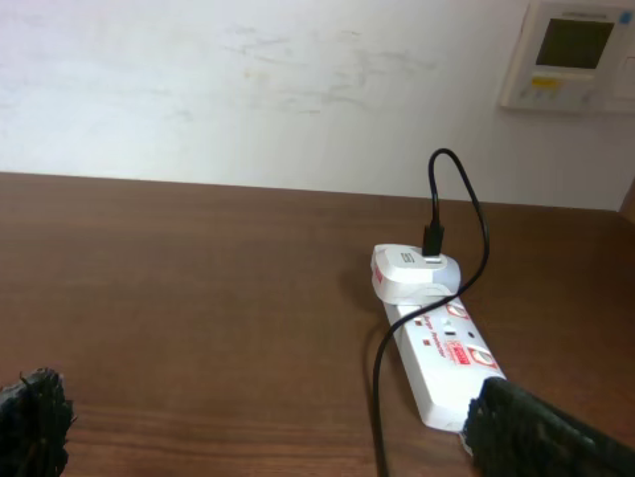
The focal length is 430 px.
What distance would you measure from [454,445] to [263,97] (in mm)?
451

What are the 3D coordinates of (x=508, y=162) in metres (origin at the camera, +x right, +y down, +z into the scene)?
(0.272, -0.109, 0.645)

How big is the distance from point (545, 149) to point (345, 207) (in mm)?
300

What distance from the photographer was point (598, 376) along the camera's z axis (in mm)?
368

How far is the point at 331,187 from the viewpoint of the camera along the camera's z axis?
2.077 ft

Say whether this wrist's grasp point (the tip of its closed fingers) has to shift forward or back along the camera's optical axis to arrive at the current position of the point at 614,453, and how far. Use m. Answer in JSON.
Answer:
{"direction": "back", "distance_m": 0.029}

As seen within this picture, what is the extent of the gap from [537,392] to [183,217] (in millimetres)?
399

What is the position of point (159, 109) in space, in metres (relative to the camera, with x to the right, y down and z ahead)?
(-0.211, -0.172, 0.552)

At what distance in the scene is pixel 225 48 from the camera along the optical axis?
52.9cm

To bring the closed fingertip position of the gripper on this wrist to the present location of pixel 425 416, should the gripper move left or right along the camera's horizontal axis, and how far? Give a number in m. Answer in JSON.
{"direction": "right", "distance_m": 0.082}

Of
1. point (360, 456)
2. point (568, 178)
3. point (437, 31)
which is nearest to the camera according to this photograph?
point (360, 456)

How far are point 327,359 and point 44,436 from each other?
0.27 metres

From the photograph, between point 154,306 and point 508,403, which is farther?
point 154,306

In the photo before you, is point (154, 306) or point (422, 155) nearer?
point (154, 306)

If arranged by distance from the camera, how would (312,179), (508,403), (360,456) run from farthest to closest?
(312,179), (360,456), (508,403)

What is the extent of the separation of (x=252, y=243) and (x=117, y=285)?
0.502 feet

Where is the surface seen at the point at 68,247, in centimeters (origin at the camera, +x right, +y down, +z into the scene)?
(-26.4, 0.9, 42.9)

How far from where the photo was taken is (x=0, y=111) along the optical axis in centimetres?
52.8

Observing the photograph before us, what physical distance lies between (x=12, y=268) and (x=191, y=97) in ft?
0.98

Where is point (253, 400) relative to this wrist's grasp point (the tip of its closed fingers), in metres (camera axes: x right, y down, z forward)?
(-0.035, 0.078, 0.202)

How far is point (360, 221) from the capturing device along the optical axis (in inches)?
22.07

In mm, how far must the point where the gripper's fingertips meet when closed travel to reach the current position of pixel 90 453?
217

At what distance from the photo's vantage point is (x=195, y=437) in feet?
0.87

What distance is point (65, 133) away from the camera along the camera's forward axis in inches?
21.71

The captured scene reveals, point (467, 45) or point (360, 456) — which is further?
point (467, 45)

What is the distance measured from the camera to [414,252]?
38.4 centimetres

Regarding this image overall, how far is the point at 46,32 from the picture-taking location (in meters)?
0.49
